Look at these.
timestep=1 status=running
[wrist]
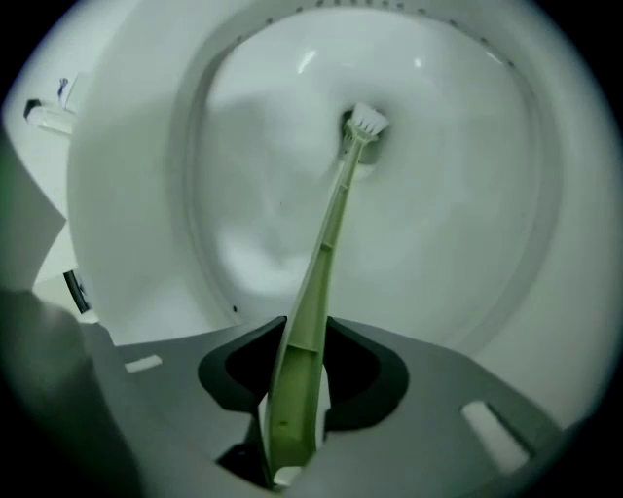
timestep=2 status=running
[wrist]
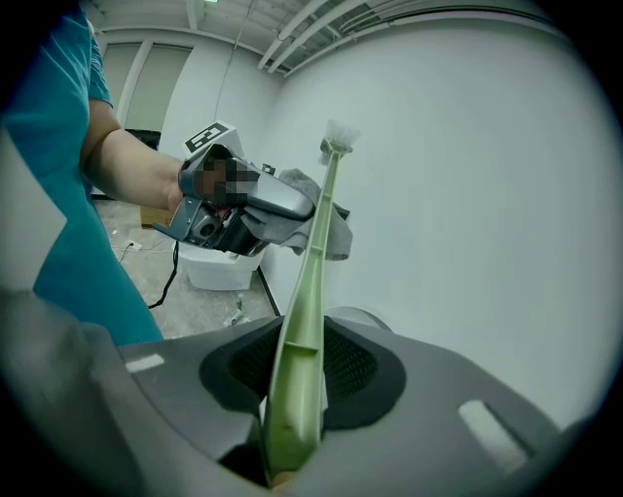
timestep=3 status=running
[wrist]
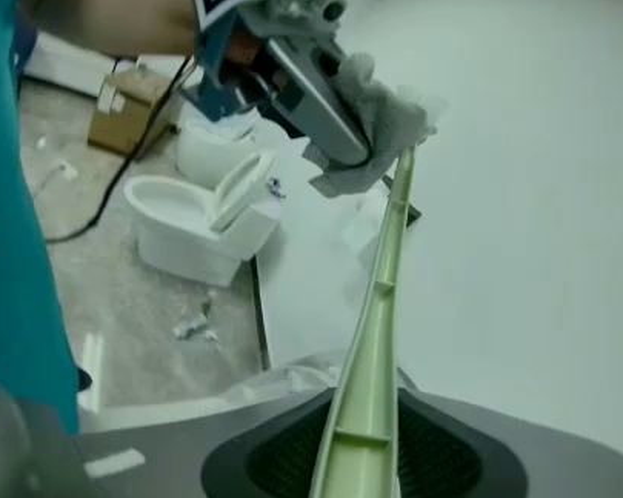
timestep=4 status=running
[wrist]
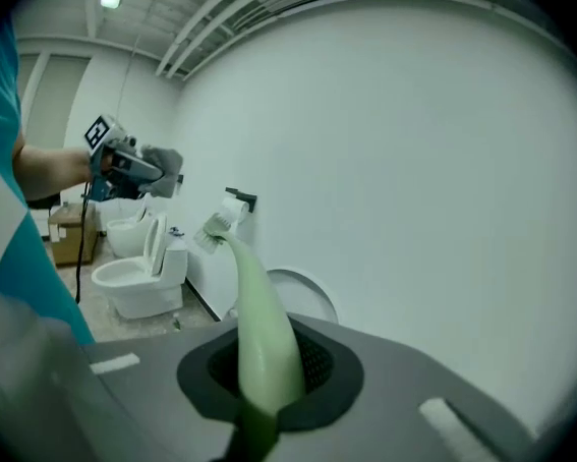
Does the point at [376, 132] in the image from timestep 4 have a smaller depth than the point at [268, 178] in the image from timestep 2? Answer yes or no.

no

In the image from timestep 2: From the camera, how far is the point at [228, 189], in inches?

5.0

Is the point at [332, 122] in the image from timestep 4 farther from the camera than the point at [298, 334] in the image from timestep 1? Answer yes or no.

yes

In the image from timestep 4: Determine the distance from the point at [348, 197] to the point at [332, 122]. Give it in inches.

12.8

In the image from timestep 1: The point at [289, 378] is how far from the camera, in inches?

3.0

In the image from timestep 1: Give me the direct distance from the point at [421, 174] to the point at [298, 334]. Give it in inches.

10.7

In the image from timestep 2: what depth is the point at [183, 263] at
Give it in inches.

35.1

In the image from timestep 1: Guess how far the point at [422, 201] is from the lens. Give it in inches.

7.8

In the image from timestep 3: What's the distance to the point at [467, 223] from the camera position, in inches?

21.0

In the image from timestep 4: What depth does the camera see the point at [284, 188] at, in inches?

27.8

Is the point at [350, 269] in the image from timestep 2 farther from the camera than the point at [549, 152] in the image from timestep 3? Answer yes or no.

yes

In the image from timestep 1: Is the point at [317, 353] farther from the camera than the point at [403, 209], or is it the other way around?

point at [403, 209]

